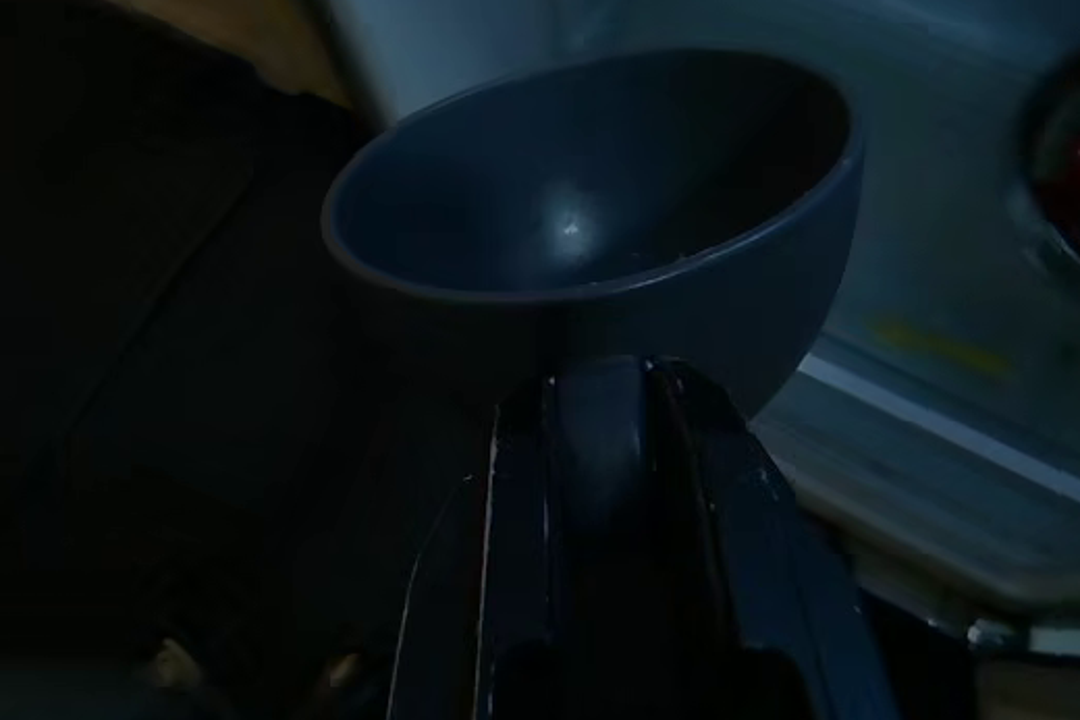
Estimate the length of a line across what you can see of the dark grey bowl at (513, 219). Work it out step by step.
True size ≈ 8.3 cm
Endpoints: (325, 209), (850, 238)
Size in the image = sqrt((850 - 325)^2 + (238 - 209)^2) = 526 px
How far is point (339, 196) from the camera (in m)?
0.15
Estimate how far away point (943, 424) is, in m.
0.47
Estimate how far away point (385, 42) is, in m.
0.36
